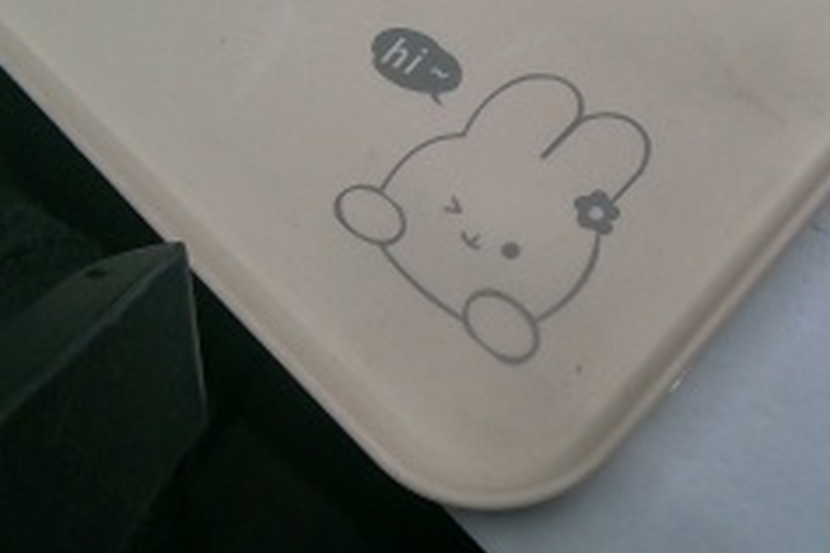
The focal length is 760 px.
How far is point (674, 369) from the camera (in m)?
0.17
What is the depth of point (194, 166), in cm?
21.8
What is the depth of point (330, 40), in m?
0.23
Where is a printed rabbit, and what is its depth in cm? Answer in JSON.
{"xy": [499, 218], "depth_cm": 19.7}
